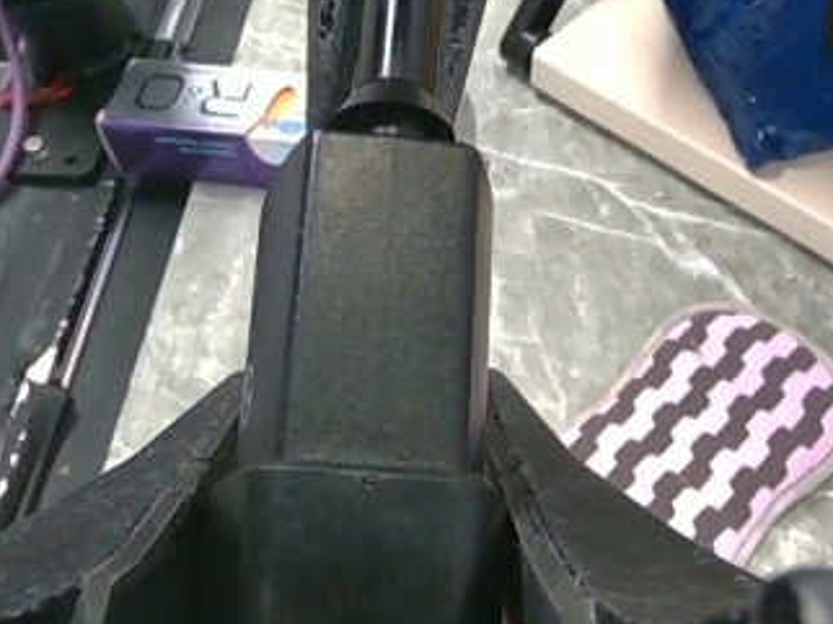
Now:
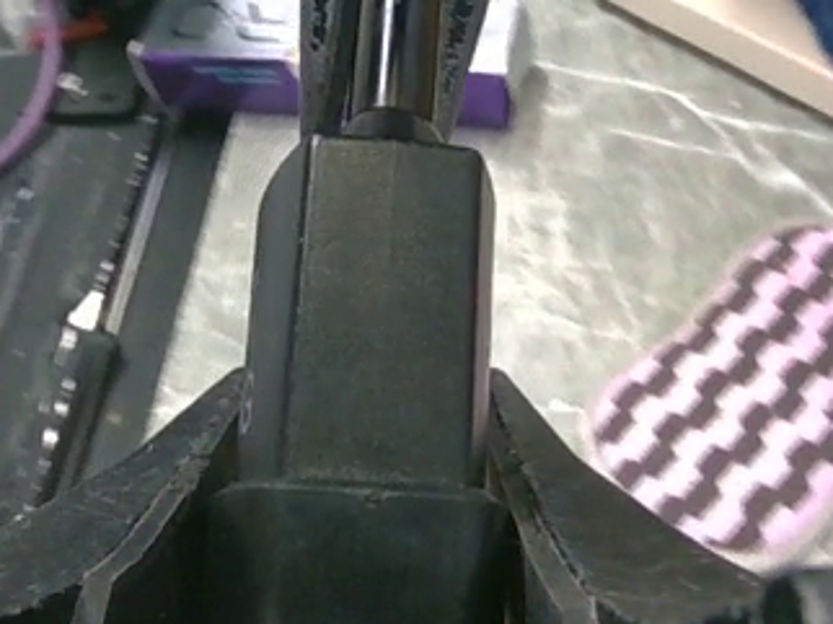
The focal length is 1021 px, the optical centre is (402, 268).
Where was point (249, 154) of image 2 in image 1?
[205, 220]
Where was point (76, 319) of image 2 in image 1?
[31, 373]
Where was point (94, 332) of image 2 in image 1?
[47, 386]
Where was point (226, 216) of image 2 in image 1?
[181, 279]
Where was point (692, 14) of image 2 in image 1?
[621, 110]
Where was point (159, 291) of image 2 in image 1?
[112, 349]
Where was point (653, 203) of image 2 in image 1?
[581, 283]
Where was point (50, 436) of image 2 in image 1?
[2, 486]
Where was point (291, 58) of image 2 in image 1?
[250, 132]
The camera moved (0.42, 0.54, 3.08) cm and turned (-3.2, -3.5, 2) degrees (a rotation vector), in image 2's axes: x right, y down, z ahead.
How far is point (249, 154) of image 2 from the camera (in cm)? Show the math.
In image 1: (205, 220)
Lens distortion: small
Corrected for the turn = (205, 220) rotated by (3.2, 3.5, -2) degrees = (266, 169)
Parallax in x = 266 − 249 = 17 px
Pixels from centre = 266 − 402 = -136 px
Depth = (focal length × move right − pixels from centre × move ahead) ÷ parallax = (1021 × 0.42 − (-136) × 3.08) ÷ 17 = (428.82 − (-418.88)) ÷ 17 = 847.7 ÷ 17 = 49.9 cm
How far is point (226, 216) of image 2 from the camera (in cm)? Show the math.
In image 1: (181, 279)
Lens distortion: small
Corrected for the turn = (181, 279) rotated by (3.2, 3.5, -2) degrees = (245, 229)
Parallax in x = 245 − 226 = 19 px
Pixels from centre = 245 − 402 = -157 px
Depth = (focal length × move right − pixels from centre × move ahead) ÷ parallax = (1021 × 0.42 − (-157) × 3.08) ÷ 19 = (428.82 − (-483.56)) ÷ 19 = 912.38 ÷ 19 = 48.0 cm
